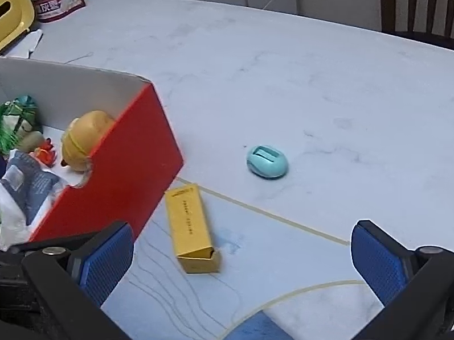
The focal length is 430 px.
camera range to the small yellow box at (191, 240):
34 centimetres
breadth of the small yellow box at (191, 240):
3 centimetres
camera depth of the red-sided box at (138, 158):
37 centimetres
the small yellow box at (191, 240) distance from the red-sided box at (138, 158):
9 centimetres
